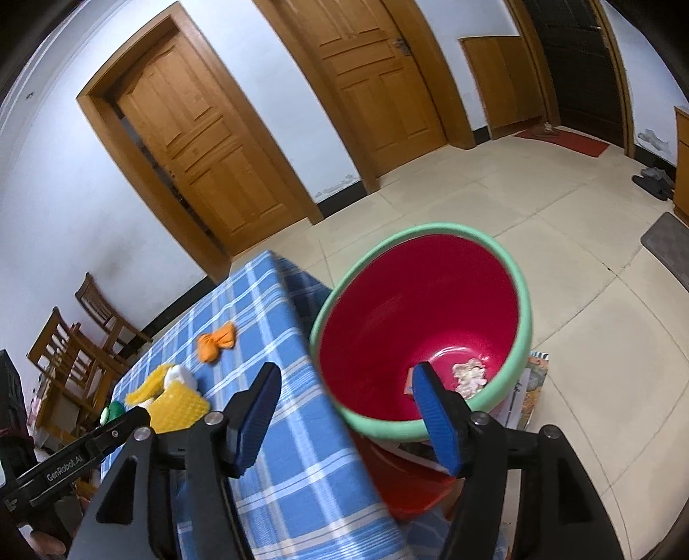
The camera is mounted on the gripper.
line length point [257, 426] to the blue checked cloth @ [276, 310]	9.7 inches
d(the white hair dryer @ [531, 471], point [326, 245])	not in this picture
